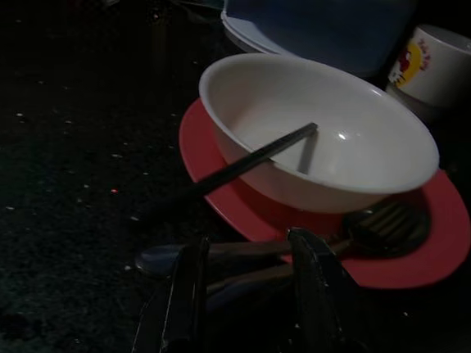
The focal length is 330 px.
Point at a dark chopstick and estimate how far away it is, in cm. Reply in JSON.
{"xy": [225, 175], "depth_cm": 15.1}
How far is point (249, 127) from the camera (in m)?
0.254
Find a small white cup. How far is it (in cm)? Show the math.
Position in the image: (441, 63)
Edges: (402, 50), (467, 90)
Apparent size = sqrt((467 - 402)^2 + (90 - 50)^2) = 76 px
Physical size ≈ 7.9 cm
Distance = focal length * physical size / apparent size = 330 * 7.9 / 76 = 34.3 cm
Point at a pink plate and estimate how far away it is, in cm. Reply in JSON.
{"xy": [260, 217], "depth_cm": 18.6}
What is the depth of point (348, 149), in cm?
24.7
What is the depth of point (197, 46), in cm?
38.9
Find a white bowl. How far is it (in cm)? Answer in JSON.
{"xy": [373, 151], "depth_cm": 23.7}
